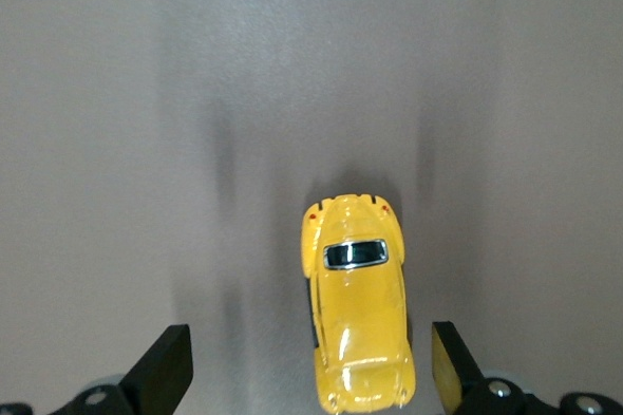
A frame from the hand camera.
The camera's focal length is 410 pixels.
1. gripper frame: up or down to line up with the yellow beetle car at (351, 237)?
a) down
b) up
b) up
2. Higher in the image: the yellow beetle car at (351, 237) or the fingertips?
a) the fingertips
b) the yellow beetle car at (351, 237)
b) the yellow beetle car at (351, 237)
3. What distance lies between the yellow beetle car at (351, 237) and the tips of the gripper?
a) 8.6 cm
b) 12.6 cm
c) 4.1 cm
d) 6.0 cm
c) 4.1 cm
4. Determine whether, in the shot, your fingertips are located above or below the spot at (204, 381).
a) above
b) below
a) above
